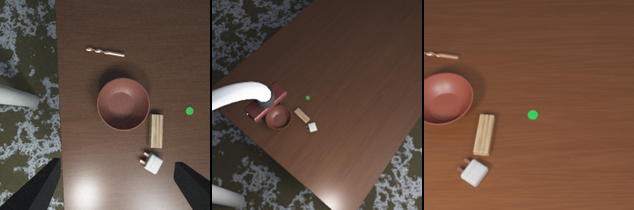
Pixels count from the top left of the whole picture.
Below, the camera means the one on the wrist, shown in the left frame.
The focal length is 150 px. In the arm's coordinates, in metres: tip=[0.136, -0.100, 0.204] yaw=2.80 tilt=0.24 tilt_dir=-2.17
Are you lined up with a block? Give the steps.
Block: at (155, 130)
Going straight down, the gripper lands at: (100, 130)
Error right in the image ≈ 0.145 m
Error up in the image ≈ 0.002 m
Image right, in the arm's axes = (cos(yaw), sin(yaw)) = (cos(2.80), sin(2.80)) = (-0.942, 0.335)
Image up, in the arm's axes = (-sin(yaw), cos(yaw)) = (-0.335, -0.942)
Move = error right × image right + error up × image up = 0.145 × (-0.942, 0.335) + 0.002 × (-0.335, -0.942) = (-0.137, 0.047) m
Target = tip + move = (0.136, -0.100) + (-0.137, 0.047) = (-0.001, -0.053) m
Distance to move = √((-0.137)² + 0.047²) = 0.145 m
Lined up (within 0.02 m)? 0.145 ≥ 0.02, so no
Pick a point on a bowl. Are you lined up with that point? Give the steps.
Bowl: at (123, 104)
Going straight down, the gripper lands at: (100, 130)
Error right in the image ≈ 0.060 m
Error up in the image ≈ 0.070 m
Image right, in the arm's axes = (cos(yaw), sin(yaw)) = (cos(2.80), sin(2.80)) = (-0.942, 0.335)
Image up, in the arm's axes = (-sin(yaw), cos(yaw)) = (-0.335, -0.942)
Move = error right × image right + error up × image up = 0.060 × (-0.942, 0.335) + 0.070 × (-0.335, -0.942) = (-0.080, -0.046) m
Target = tip + move = (0.136, -0.100) + (-0.080, -0.046) = (0.056, -0.146) m
Distance to move = √((-0.080)² + (-0.046)²) = 0.092 m
Lined up (within 0.02 m)? 0.092 ≥ 0.02, so no
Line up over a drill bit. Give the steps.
Drill bit: at (106, 52)
Going straight down, the gripper lands at: (100, 130)
Error right in the image ≈ 0.010 m
Error up in the image ≈ 0.211 m
Image right, in the arm's axes = (cos(yaw), sin(yaw)) = (cos(2.80), sin(2.80)) = (-0.942, 0.335)
Image up, in the arm's axes = (-sin(yaw), cos(yaw)) = (-0.335, -0.942)
Move = error right × image right + error up × image up = 0.010 × (-0.942, 0.335) + 0.211 × (-0.335, -0.942) = (-0.080, -0.195) m
Target = tip + move = (0.136, -0.100) + (-0.080, -0.195) = (0.056, -0.295) m
Distance to move = √((-0.080)² + (-0.195)²) = 0.211 m
Lined up already (within 0.02 m)? 0.211 ≥ 0.02, so no
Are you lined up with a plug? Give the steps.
Plug: at (151, 163)
Going straight down, the gripper lands at: (100, 130)
Error right in the image ≈ 0.134 m
Error up in the image ≈ -0.080 m
Image right, in the arm's axes = (cos(yaw), sin(yaw)) = (cos(2.80), sin(2.80)) = (-0.942, 0.335)
Image up, in the arm's axes = (-sin(yaw), cos(yaw)) = (-0.335, -0.942)
Move = error right × image right + error up × image up = 0.134 × (-0.942, 0.335) + (-0.080) × (-0.335, -0.942) = (-0.099, 0.120) m
Target = tip + move = (0.136, -0.100) + (-0.099, 0.120) = (0.037, 0.020) m
Distance to move = √((-0.099)² + 0.120²) = 0.156 m
Lined up (within 0.02 m)? 0.156 ≥ 0.02, so no
